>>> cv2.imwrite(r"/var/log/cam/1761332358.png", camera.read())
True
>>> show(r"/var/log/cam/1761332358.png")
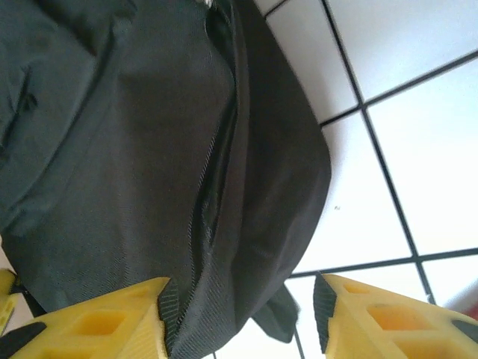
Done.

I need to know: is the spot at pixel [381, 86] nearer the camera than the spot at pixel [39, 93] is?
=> Yes.
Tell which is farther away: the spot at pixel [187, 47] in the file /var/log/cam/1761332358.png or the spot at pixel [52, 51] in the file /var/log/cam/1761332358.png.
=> The spot at pixel [52, 51] in the file /var/log/cam/1761332358.png, it's more distant.
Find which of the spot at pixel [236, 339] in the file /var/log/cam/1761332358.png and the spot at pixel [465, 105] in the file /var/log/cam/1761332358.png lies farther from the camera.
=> The spot at pixel [236, 339] in the file /var/log/cam/1761332358.png.
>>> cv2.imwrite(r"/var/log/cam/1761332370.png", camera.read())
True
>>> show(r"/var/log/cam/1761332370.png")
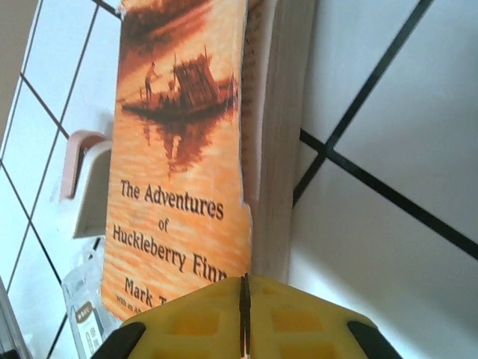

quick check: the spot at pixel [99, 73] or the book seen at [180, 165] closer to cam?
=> That would be the book seen at [180, 165].
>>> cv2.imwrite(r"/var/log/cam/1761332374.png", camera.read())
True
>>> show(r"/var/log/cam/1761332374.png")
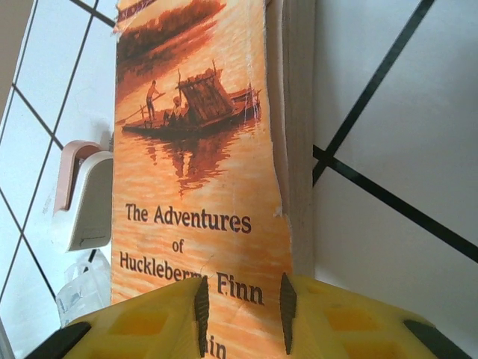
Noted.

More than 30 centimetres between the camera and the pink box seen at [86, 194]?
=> No.
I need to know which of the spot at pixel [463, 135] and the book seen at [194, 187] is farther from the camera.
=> The book seen at [194, 187] is the farther one.
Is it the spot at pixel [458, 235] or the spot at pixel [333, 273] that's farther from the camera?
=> Looks like the spot at pixel [333, 273].
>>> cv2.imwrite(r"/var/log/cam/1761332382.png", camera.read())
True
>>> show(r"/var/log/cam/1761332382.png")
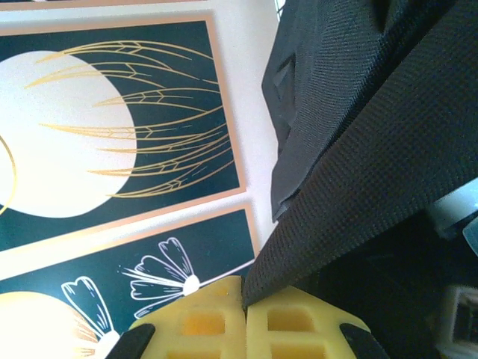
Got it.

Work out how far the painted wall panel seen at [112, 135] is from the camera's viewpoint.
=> It's about 48.7 centimetres away.
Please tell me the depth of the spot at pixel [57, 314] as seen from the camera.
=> Looks like 47.7 centimetres.
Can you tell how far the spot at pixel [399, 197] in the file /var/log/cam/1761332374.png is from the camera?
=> The depth is 9.7 centimetres.
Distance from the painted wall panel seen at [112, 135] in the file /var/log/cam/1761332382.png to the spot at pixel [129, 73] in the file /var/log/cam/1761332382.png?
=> The distance is about 10.7 centimetres.
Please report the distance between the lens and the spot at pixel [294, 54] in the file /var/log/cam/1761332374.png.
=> Roughly 10.4 centimetres from the viewpoint.
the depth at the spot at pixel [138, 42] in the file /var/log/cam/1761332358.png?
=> I'd estimate 18.8 centimetres.
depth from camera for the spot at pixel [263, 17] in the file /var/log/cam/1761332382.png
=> Its depth is about 55.0 centimetres.
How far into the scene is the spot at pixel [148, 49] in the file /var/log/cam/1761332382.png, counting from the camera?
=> The depth is 49.5 centimetres.
